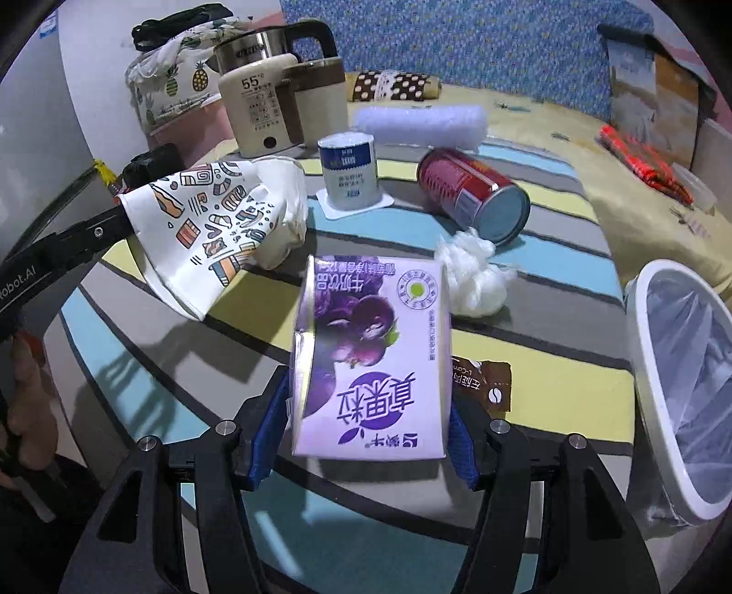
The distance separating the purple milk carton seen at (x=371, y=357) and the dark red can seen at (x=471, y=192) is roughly 5 inches.
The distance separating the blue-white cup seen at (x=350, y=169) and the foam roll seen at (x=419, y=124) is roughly 3 inches.
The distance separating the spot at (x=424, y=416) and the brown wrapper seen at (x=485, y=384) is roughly 2 inches.
